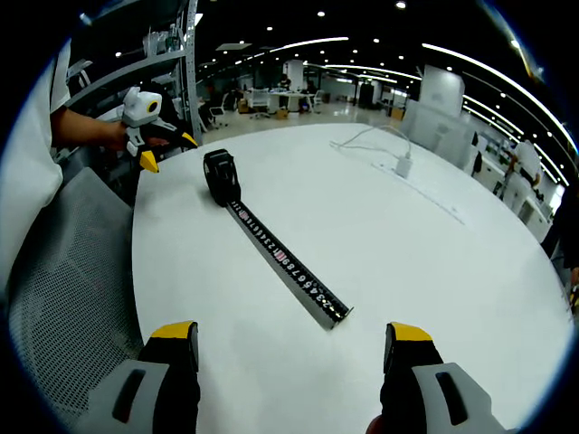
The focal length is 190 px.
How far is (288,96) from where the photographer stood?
3.561 m

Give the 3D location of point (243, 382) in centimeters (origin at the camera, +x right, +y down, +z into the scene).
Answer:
(-4.2, 13.5, 12.4)

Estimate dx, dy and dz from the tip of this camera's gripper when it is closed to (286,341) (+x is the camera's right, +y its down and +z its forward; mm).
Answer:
(-9, 42, 31)

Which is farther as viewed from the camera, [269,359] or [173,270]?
[173,270]

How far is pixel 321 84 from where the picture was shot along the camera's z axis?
4.390 meters

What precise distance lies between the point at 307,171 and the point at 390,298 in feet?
0.948

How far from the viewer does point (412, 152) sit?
20.90 inches

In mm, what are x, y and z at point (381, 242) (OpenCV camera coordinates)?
(123, 19, 243)

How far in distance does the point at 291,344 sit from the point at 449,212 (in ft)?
1.275

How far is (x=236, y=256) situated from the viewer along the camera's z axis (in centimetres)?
22.5

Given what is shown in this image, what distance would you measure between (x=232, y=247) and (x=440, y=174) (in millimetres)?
594

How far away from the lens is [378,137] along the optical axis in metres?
0.607

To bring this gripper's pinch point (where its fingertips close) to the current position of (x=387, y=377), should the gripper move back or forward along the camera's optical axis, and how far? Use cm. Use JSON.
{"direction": "back", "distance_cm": 6.7}

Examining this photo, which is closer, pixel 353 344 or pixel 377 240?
pixel 353 344

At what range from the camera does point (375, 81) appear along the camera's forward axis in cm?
400.2

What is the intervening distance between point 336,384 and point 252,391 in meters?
0.073

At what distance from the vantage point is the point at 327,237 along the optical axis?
0.817 ft

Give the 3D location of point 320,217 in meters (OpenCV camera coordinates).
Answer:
(0.042, -0.017, 0.277)

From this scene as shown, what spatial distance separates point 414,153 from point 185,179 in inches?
28.10

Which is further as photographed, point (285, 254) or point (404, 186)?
point (404, 186)

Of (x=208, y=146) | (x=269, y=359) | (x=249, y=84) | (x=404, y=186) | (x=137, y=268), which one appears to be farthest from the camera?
(x=249, y=84)

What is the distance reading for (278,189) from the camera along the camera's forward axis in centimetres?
33.1

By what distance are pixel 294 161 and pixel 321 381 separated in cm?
41.1

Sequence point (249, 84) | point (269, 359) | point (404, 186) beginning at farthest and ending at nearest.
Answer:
point (249, 84)
point (404, 186)
point (269, 359)

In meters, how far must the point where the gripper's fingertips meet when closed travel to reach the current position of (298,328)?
0.052

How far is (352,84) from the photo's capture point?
4291 mm

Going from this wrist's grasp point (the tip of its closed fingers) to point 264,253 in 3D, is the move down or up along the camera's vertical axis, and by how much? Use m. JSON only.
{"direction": "up", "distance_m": 0.032}
